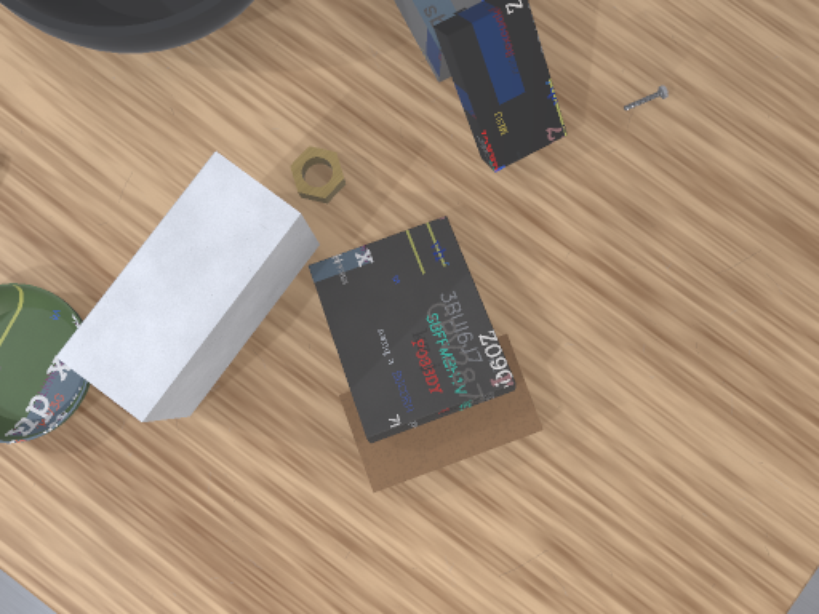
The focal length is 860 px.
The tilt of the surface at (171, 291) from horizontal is 0°.
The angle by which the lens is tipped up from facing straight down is 6°.
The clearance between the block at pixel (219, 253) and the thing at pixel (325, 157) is 1.4 cm.
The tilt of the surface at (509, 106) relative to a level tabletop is 40°.
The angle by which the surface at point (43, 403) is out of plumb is 90°.
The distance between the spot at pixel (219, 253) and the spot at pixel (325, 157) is 10.1 cm.
